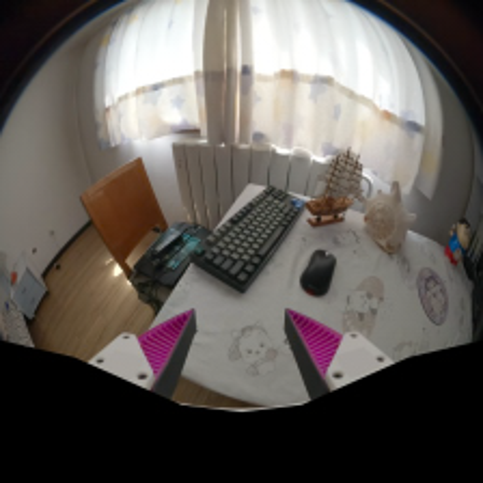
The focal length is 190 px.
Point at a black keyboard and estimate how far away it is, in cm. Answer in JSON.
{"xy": [257, 236], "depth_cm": 42.5}
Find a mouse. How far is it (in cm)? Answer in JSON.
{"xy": [320, 272], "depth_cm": 36.7}
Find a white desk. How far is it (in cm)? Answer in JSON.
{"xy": [259, 324], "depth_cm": 31.1}
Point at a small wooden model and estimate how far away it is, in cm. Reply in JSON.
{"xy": [330, 201], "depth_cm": 46.2}
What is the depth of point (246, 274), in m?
0.359
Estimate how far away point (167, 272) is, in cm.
72.0
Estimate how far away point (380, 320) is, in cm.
29.7
